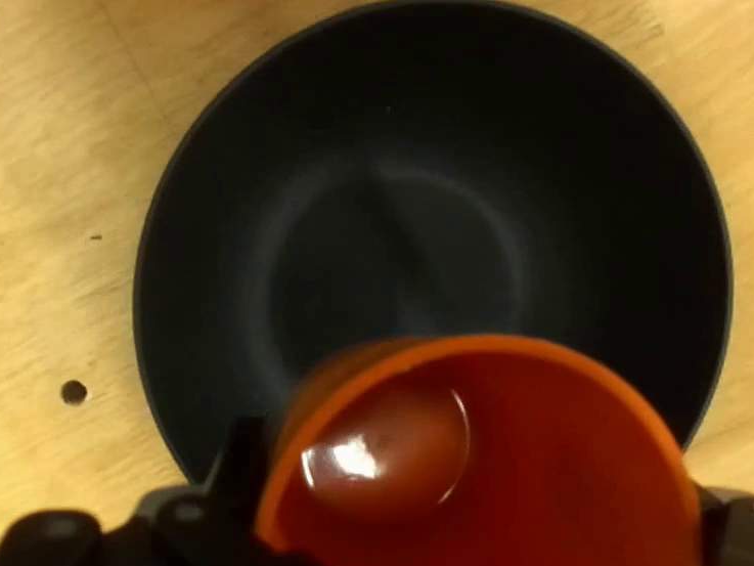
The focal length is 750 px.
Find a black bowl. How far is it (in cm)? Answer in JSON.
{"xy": [434, 180], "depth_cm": 26.9}
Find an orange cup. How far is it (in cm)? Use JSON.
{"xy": [480, 487], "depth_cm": 20.3}
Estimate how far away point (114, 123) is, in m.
0.265
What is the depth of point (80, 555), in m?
0.106
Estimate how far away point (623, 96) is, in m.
0.217
